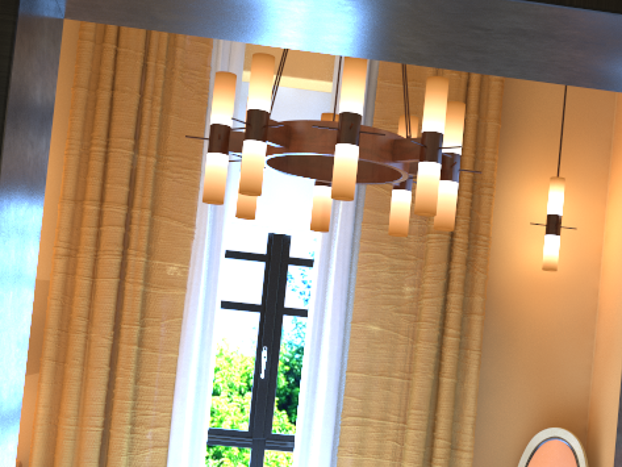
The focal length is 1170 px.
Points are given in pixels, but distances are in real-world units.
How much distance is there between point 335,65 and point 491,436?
7.59ft

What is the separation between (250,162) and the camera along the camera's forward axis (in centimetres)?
444

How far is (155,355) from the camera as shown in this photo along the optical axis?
21.1 ft

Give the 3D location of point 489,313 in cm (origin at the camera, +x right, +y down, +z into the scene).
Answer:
(104, 47, 675)

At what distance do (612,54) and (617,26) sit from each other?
0.67ft

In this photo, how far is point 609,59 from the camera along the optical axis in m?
2.85

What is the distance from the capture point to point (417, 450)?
21.0ft

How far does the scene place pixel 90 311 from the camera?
6391mm

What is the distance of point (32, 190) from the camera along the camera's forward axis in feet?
9.11

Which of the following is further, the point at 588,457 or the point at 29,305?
the point at 588,457

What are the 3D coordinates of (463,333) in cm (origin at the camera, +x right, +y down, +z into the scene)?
(87, 57, 658)

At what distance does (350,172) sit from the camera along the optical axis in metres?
4.32

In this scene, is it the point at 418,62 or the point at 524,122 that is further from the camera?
the point at 524,122

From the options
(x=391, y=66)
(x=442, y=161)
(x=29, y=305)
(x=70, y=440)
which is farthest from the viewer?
(x=391, y=66)

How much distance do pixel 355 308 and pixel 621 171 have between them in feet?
5.69

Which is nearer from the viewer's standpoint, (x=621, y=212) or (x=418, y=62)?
(x=418, y=62)

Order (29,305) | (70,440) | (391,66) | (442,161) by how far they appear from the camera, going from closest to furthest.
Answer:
(29,305), (442,161), (70,440), (391,66)

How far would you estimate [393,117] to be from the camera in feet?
21.9

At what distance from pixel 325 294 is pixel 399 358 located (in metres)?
0.55

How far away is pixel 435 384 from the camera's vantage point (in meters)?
6.54

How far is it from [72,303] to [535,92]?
2936 mm

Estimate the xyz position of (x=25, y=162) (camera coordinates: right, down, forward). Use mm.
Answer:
(-635, -155, 2659)

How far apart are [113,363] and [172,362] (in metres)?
0.32
